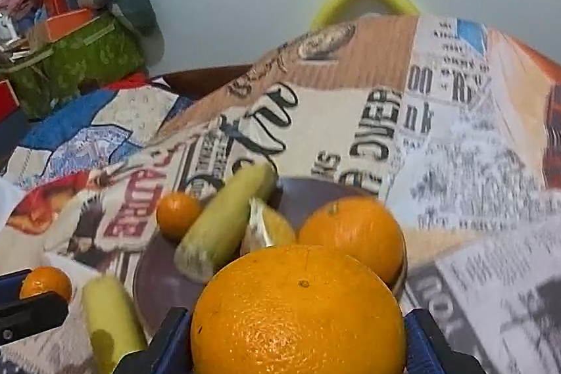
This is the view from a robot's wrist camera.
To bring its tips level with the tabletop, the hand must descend 10.4 centimetres.
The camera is 21.3 centimetres above the tabletop.
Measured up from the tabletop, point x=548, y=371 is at 0.0 centimetres.
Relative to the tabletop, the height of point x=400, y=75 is 2.9 centimetres.
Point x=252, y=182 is 3.7 centimetres above the tabletop.
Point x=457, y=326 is 0.0 centimetres above the tabletop.
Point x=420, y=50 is 4.2 centimetres above the tabletop.
